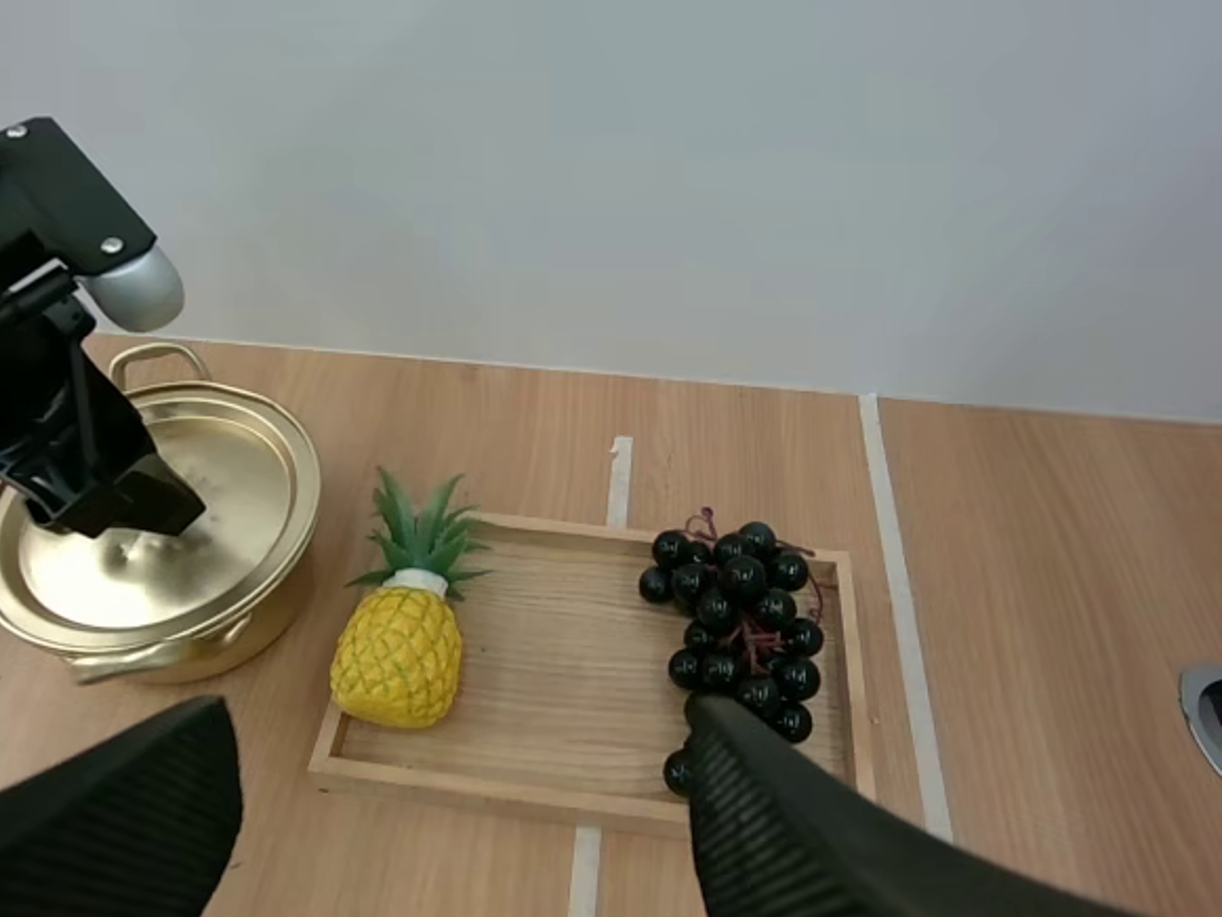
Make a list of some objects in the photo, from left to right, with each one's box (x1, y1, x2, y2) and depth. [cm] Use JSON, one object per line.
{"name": "wooden tray", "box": [309, 515, 875, 837], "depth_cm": 41.3}
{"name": "yellow toy pineapple", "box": [330, 469, 486, 728], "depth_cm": 36.6}
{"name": "black grape bunch", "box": [639, 507, 824, 797], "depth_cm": 39.1}

